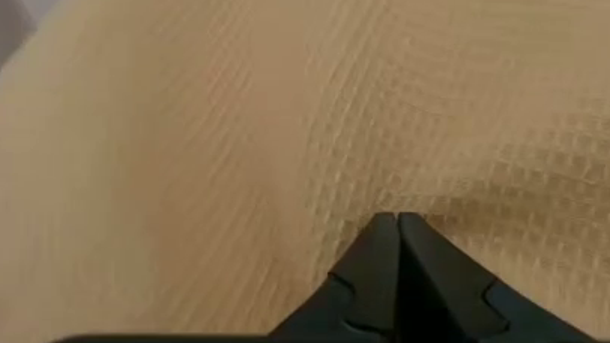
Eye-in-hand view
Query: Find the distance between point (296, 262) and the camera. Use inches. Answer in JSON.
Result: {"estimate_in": 4.7}
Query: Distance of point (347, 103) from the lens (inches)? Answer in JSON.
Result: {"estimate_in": 5.0}
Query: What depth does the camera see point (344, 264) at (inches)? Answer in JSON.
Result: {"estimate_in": 3.1}
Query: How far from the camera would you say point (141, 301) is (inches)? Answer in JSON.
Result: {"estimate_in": 5.1}
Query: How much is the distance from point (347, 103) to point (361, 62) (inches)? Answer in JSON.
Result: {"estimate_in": 0.5}
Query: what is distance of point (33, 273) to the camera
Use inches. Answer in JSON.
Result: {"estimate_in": 5.7}
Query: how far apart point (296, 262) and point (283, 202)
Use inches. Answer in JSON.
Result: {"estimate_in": 0.6}
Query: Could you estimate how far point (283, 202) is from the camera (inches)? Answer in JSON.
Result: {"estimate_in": 5.0}
